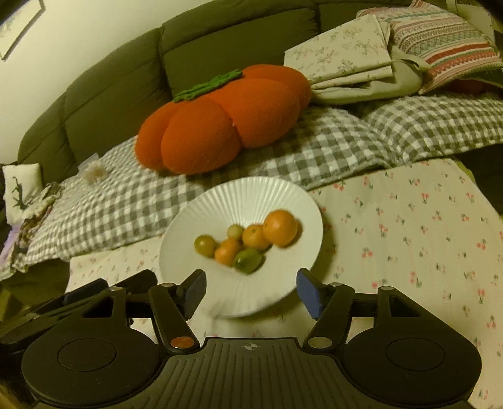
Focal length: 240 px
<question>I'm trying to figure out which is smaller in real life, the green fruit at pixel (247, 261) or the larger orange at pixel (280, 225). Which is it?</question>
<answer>The green fruit.</answer>
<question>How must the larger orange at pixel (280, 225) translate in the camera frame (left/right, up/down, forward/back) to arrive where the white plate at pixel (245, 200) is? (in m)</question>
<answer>Left 0.040 meters, up 0.032 meters, forward 0.082 meters.</answer>
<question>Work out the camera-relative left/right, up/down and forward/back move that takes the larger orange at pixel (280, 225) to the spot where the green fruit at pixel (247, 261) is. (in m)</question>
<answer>Left 0.036 meters, down 0.042 meters, forward 0.006 meters.</answer>
